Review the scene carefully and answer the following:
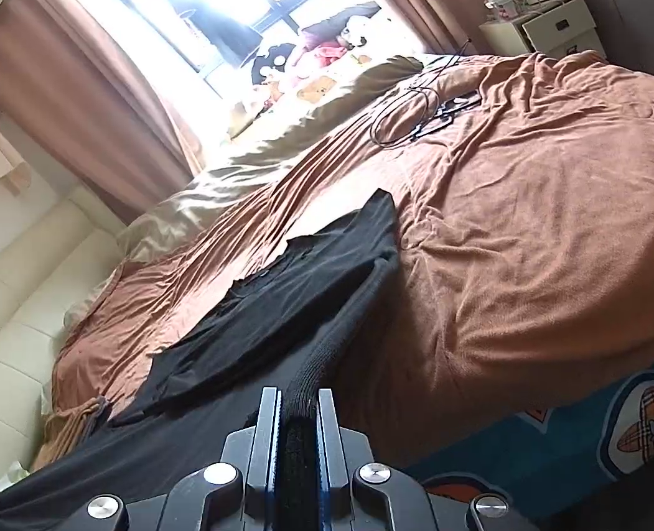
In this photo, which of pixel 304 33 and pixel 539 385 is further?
pixel 304 33

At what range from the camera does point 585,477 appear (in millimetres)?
351

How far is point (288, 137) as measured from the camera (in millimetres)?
1488

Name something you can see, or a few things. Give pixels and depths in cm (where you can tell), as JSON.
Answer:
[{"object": "brown cover", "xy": [579, 229], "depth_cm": 32.3}, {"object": "garment", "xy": [274, 291]}, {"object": "nightstand", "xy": [555, 27], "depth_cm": 119.6}, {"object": "cable", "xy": [409, 114]}]

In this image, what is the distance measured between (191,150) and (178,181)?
0.18 meters

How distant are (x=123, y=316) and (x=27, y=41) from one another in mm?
1835

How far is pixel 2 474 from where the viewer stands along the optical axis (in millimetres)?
786

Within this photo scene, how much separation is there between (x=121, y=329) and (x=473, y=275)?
43.97 inches

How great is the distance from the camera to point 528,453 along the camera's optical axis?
34.9 cm

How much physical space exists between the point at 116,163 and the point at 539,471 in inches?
85.72

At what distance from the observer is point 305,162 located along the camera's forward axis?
109.3 cm

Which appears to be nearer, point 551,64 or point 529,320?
point 529,320

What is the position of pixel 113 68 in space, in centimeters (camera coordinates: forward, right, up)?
(161.1, -105.9, 104.0)

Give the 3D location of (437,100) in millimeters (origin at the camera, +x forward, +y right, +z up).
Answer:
(884, 276, 410)

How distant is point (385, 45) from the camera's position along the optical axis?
1.81m

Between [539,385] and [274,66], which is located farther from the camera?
[274,66]

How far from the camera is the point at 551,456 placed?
345 millimetres

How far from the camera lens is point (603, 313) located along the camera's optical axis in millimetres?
262
